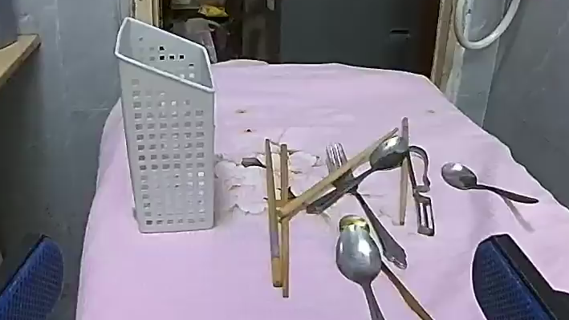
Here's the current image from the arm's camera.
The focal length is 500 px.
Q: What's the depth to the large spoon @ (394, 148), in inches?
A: The large spoon @ (394, 148) has a depth from the camera of 21.6 in.
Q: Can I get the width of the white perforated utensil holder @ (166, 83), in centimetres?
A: The white perforated utensil holder @ (166, 83) measures 7.3 cm across.
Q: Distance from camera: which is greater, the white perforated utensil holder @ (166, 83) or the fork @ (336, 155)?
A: Between the white perforated utensil holder @ (166, 83) and the fork @ (336, 155), the object deeper in the scene is the fork.
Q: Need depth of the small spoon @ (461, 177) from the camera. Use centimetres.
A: From the viewpoint of this photo, the small spoon @ (461, 177) is 50.9 cm away.
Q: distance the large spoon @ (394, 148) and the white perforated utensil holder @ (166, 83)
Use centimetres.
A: The distance separating the large spoon @ (394, 148) and the white perforated utensil holder @ (166, 83) is roughly 29.3 cm.
